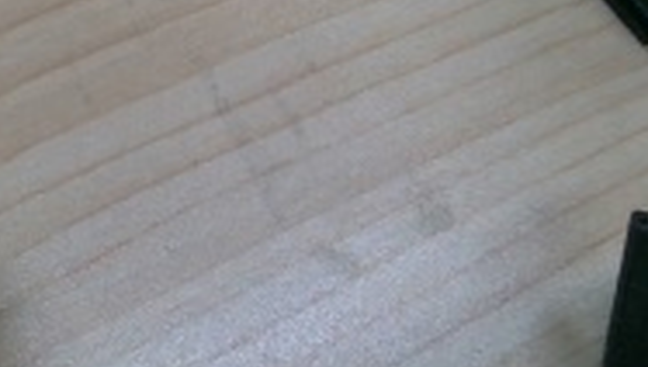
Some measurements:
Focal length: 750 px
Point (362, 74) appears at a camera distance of 127 millimetres.
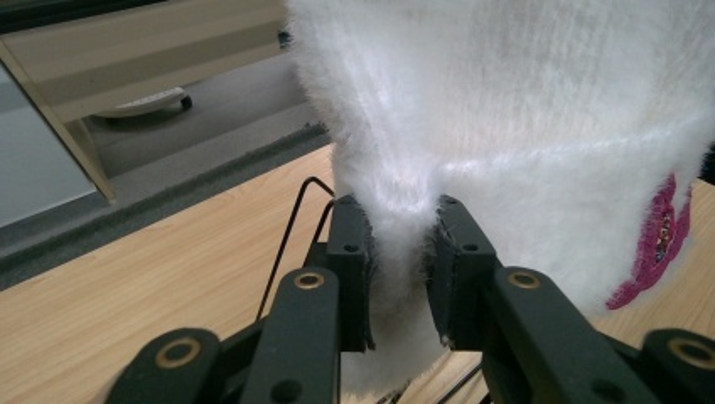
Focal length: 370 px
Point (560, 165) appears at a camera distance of 116 millimetres.
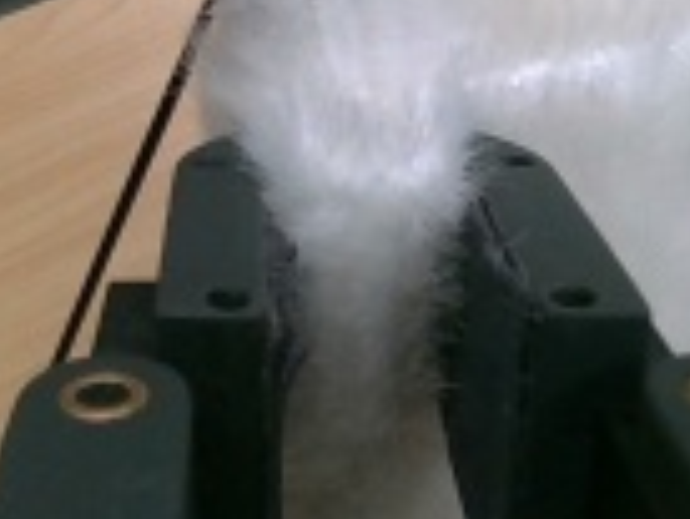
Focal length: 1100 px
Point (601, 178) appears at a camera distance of 118 millimetres.
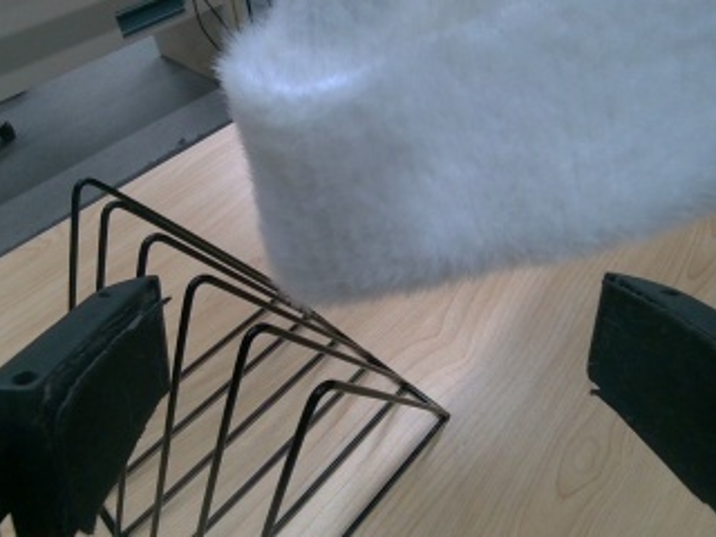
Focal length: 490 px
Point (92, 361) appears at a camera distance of 66 millimetres.
